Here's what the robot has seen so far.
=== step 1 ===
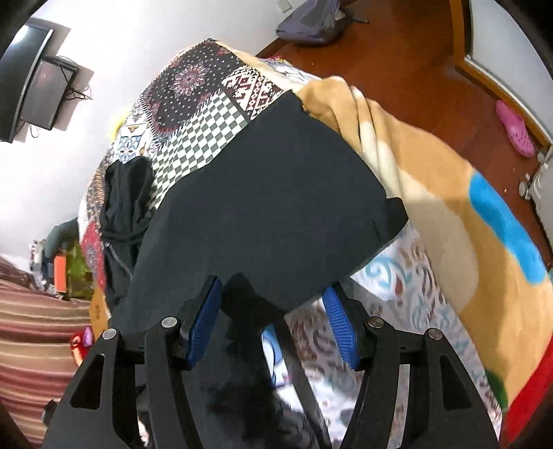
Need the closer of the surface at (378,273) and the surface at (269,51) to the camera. The surface at (378,273)
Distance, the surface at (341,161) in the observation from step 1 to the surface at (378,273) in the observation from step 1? 2.8in
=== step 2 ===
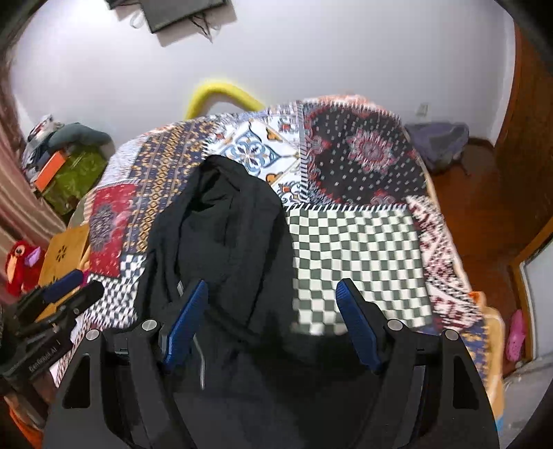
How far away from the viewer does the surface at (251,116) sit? 15.5in
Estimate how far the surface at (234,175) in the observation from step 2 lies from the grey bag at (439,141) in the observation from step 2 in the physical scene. 45.3in
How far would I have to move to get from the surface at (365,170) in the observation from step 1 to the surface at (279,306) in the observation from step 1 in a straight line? 3.7in
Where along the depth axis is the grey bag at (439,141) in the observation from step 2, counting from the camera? 31.4in
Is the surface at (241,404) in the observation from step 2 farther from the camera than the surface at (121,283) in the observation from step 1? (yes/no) No
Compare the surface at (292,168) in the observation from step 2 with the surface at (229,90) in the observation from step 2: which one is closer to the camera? The surface at (292,168) in the observation from step 2
